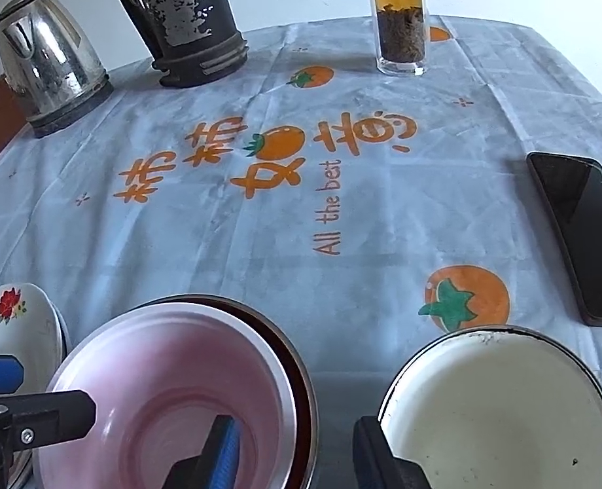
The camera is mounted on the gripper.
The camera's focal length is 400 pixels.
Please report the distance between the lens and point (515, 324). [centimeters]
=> Roughly 20.4 cm from the viewpoint.
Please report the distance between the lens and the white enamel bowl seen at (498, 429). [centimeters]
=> Roughly 16.4 cm from the viewpoint.
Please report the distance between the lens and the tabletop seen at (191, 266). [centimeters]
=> Roughly 27.7 cm from the viewpoint.
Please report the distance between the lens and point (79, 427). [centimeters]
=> Roughly 12.2 cm from the viewpoint.
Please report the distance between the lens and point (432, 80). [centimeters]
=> Roughly 41.4 cm from the viewpoint.
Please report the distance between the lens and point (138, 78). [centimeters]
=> Roughly 61.7 cm from the viewpoint.
